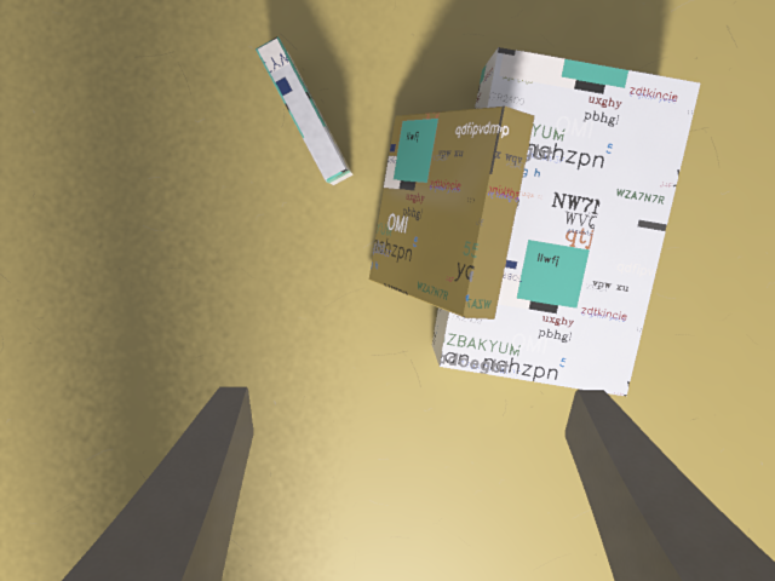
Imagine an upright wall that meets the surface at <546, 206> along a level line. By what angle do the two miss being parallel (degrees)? 90
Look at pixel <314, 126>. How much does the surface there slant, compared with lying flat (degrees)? 1
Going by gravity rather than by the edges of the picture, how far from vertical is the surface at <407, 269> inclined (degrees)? 31
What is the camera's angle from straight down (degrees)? 8
